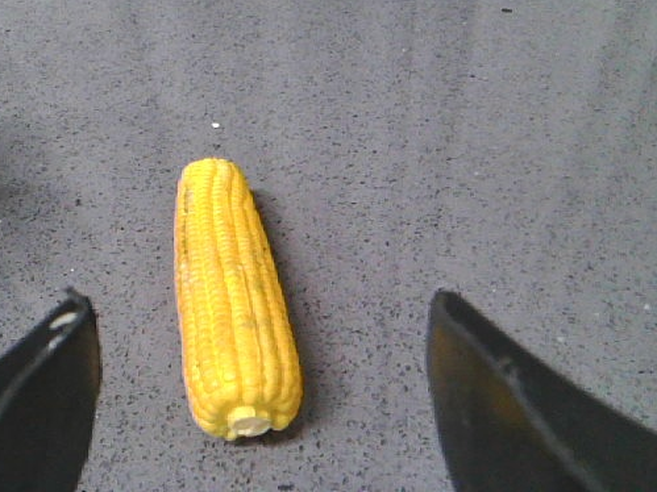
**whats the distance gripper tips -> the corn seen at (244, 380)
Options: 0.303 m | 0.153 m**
0.153 m

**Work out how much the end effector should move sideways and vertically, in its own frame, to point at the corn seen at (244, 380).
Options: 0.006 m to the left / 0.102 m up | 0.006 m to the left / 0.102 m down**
0.006 m to the left / 0.102 m down

